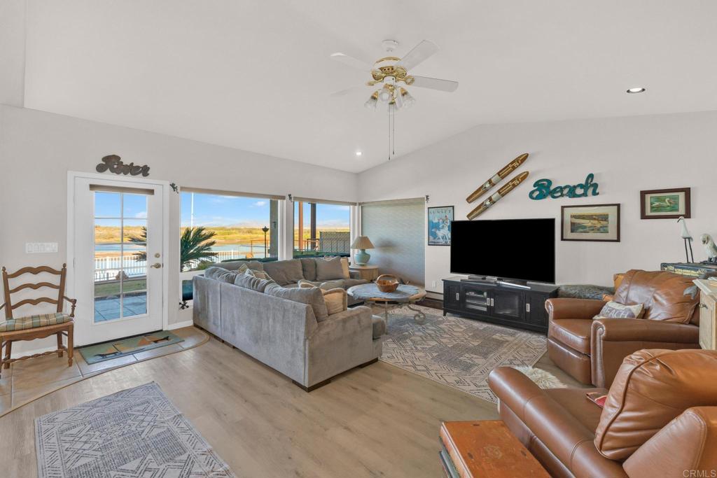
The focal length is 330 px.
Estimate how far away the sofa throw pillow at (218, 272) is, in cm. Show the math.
Endpoints: (205, 269), (229, 272)
Real span ≈ 32.0 cm
Span in pixels = √((229 − 205)² + (272 − 269)²) = 24 px
Distance from the camera = focal length × real span ÷ span in pixels = 330 × 32.0 ÷ 24 = 440.0 cm
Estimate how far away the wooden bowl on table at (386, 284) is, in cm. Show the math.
Endpoints: (375, 283), (399, 283)
Real span ≈ 32.1 cm
Span in pixels = 399 − 375 = 24 px
Distance from the camera = focal length × real span ÷ span in pixels = 330 × 32.1 ÷ 24 = 441.4 cm
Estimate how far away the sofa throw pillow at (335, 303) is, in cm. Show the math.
Endpoints: (334, 288), (339, 313)
Real span ≈ 24.1 cm
Span in pixels = √((339 − 334)² + (313 − 288)²) = 25 px
Distance from the camera = focal length × real span ÷ span in pixels = 330 × 24.1 ÷ 25 = 318.1 cm
